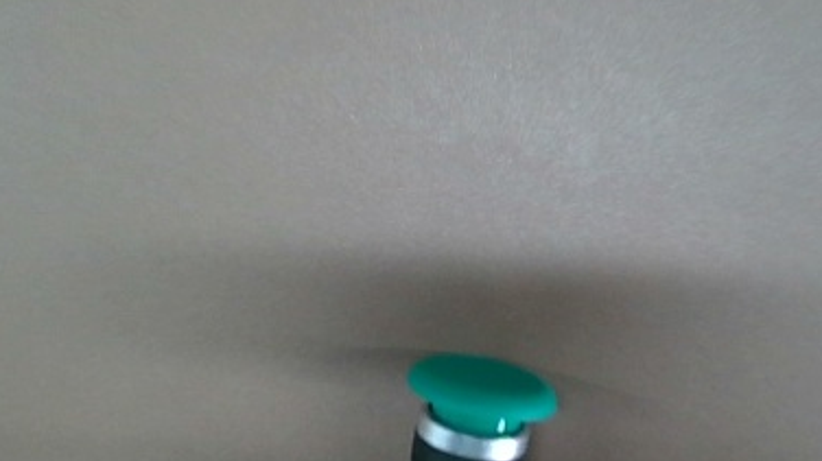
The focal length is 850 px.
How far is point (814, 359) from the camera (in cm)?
22.9
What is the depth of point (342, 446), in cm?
24.1
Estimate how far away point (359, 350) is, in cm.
23.7
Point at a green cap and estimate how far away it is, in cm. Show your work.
Location: (477, 394)
Opposite edges: (412, 388), (556, 404)
Span in pixels = sqrt((556 - 412)^2 + (404 - 388)^2) = 145 px
Physical span: about 3.7 cm
Depth = focal length * physical span / span in pixels = 850 * 3.7 / 145 = 21.7 cm
